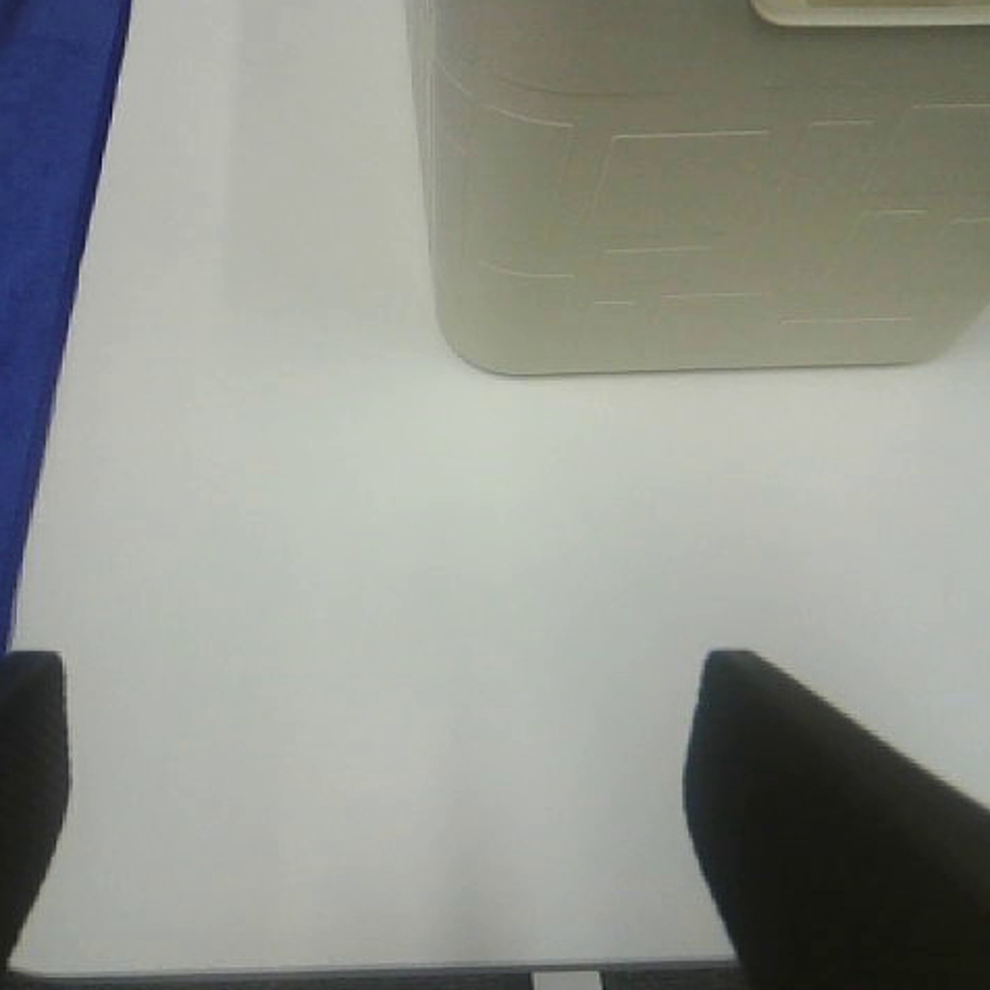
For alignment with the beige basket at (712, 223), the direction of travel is right.
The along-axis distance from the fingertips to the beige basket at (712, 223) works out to 24.3 cm.
